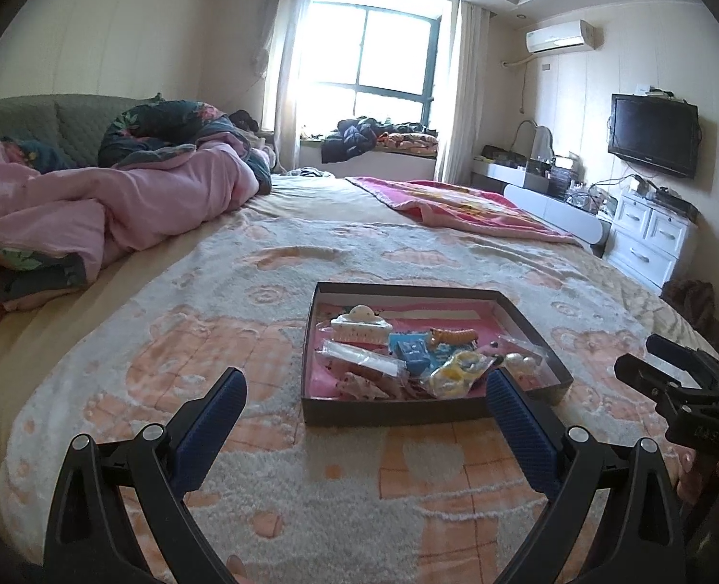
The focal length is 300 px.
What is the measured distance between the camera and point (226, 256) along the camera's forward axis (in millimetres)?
566

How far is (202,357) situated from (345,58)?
3.56 metres

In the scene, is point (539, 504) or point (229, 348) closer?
point (539, 504)

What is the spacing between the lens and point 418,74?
282.1 centimetres

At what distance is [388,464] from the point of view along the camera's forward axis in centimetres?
21.8

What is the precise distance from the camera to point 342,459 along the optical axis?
0.22m

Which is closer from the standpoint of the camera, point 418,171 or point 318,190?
point 318,190

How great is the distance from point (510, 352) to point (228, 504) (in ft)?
1.09

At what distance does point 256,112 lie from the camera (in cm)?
226.3

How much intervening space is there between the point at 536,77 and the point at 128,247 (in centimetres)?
348.5

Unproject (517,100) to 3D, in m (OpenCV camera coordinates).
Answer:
(1.707, -2.091, 2.380)

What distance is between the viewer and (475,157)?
275.5cm

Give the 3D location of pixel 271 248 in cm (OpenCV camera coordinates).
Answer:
(-18.9, -9.2, 61.2)

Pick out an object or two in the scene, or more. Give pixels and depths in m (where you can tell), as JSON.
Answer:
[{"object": "clear bag", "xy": [454, 374]}, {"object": "pink duvet", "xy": [125, 201], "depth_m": 0.477}, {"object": "pink blanket", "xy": [466, 206]}, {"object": "blue packet", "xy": [411, 352], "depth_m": 0.320}, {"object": "wall television", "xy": [653, 134]}, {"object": "shallow dark box", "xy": [432, 412], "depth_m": 0.251}]

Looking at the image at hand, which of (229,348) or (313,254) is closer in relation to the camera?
(229,348)

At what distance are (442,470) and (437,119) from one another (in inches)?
136.59

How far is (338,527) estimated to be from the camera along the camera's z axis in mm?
162

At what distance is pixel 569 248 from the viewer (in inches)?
35.89
